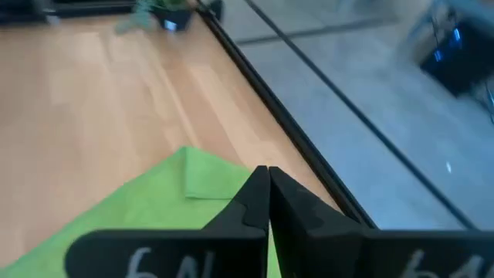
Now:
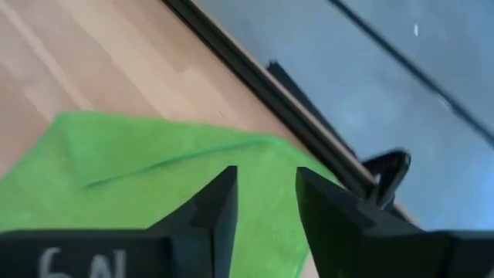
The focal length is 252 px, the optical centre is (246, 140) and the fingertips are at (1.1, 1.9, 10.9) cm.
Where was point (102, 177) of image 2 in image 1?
[198, 194]
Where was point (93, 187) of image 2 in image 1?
[191, 199]
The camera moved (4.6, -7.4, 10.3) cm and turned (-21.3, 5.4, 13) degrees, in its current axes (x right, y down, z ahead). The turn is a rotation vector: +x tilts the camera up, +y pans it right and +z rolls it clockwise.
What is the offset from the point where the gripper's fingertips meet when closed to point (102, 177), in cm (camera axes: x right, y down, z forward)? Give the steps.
In image 1: (198, 194)
Lens distortion: small
Corrected for the turn = (198, 194) rotated by (21.3, -5.4, -13) degrees = (177, 112)
Shift in x = 177 − 102 = 75 px
Pixels from centre = 177 − 246 = -69 px
Depth = (focal length × move right − pixels from centre × move ahead) ÷ shift = (252 × 4.6 − (-69) × 10.3) ÷ 75 = (1159.2 − (-710.7)) ÷ 75 = 1869.9 ÷ 75 = 24.9 cm
Right of the camera ≈ -14.4 cm
Down from the camera ≈ 3.7 cm
From the fingertips = (right, down, depth) − fingertips = (-14.4, 3.7, 24.9) − (1.1, 1.9, 10.9) = (-15.5, 1.8, 14.0) cm
Between the fingers? no
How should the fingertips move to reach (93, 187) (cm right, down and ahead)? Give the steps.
In image 1: (191, 199)
Lens distortion: small
Corrected for the turn = (191, 199) rotated by (21.3, -5.4, -13) degrees = (171, 119)
Shift in x = 171 − 93 = 78 px
Pixels from centre = 171 − 246 = -75 px
Depth = (focal length × move right − pixels from centre × move ahead) ÷ shift = (252 × 4.6 − (-75) × 10.3) ÷ 78 = (1159.2 − (-772.5)) ÷ 78 = 1931.7 ÷ 78 = 24.8 cm
Right of the camera ≈ -15.4 cm
Down from the camera ≈ 4.7 cm
From the fingertips = (right, down, depth) − fingertips = (-15.4, 4.7, 24.8) − (1.1, 1.9, 10.9) = (-16.5, 2.8, 13.9) cm
Between the fingers? no
